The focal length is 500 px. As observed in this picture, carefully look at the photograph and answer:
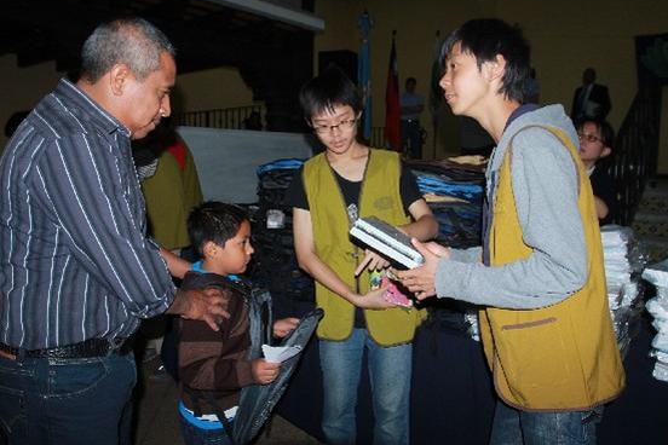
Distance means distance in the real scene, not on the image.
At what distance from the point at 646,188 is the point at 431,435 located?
22.3 feet

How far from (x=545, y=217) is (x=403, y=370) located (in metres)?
1.14

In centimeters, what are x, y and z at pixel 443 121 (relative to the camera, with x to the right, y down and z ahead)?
(294, -272, 1343)

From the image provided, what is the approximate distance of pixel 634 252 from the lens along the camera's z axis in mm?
2107

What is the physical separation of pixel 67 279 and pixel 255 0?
30.3 ft

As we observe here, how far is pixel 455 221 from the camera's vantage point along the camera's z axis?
8.31 feet

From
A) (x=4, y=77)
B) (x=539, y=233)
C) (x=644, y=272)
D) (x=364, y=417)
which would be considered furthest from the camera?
(x=4, y=77)

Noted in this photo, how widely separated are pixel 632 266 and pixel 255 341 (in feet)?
5.03

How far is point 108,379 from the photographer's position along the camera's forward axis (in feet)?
4.86

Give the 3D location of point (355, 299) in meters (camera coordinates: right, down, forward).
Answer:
(0.09, 0.32, 2.05)

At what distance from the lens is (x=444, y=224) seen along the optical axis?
2.54 metres

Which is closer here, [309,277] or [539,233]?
[539,233]

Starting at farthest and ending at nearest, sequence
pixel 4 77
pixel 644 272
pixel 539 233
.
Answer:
1. pixel 4 77
2. pixel 644 272
3. pixel 539 233

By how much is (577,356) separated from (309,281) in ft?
5.38

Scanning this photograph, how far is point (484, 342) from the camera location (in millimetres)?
1653

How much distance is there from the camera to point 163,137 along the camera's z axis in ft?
13.0

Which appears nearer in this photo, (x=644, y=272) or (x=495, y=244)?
(x=495, y=244)

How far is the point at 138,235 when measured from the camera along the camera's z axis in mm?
1338

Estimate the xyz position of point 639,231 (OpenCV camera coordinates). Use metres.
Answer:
(4.39, 0.13, 7.23)

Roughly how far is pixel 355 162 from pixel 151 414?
241 centimetres

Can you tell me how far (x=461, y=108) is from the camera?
1492mm

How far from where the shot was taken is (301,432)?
10.3 feet

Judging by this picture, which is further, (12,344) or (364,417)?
(364,417)
